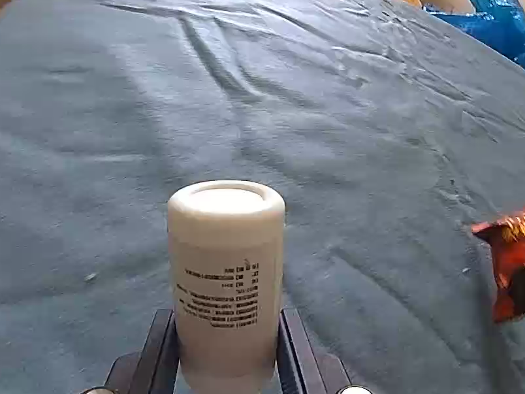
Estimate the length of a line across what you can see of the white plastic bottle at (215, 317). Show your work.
Actual size ≈ 2.7 cm
Edge pixels: (175, 317), (277, 317)
Apparent size = 277 − 175 = 102 px
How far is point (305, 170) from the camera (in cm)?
23.1
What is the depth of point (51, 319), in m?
0.147
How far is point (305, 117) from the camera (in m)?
0.259
